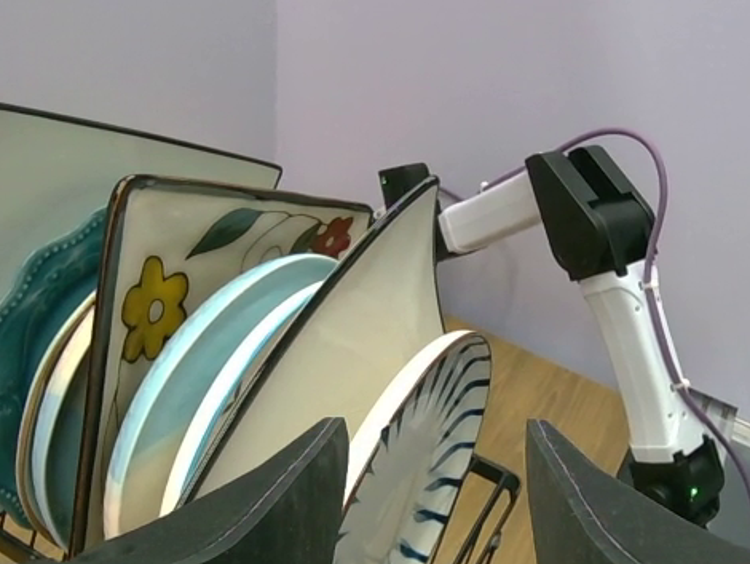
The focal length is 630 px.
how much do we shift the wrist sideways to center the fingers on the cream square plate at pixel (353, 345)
left by 4.2 cm

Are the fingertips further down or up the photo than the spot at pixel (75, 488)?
up

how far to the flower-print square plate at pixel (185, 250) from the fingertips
19.1 cm

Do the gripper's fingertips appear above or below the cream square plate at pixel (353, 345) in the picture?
below

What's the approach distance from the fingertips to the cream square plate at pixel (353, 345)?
10.1 cm

